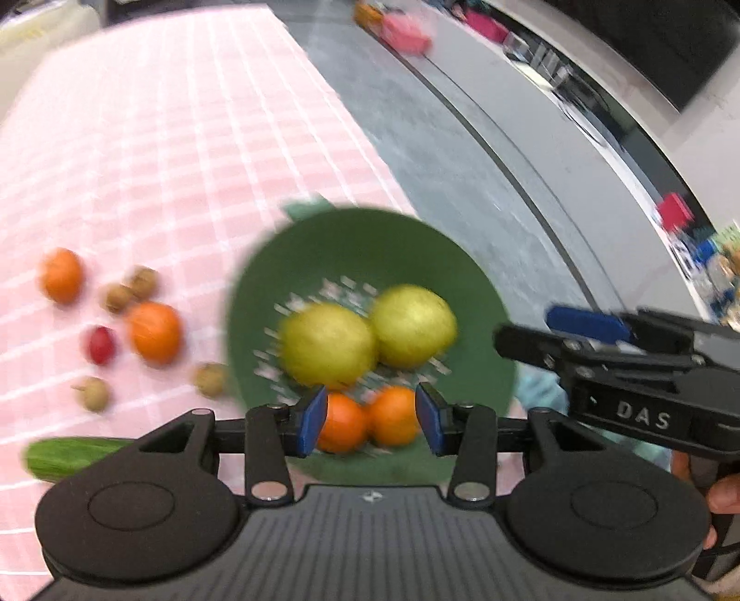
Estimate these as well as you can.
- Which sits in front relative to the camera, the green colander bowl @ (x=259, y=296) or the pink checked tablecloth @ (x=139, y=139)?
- the green colander bowl
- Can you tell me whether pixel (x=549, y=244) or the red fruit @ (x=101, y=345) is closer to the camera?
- the red fruit @ (x=101, y=345)
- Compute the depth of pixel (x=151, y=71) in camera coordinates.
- 37.1 cm
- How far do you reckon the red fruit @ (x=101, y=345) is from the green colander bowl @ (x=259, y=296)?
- 13.4 cm
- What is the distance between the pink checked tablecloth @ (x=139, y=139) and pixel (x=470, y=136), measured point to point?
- 130.8 cm
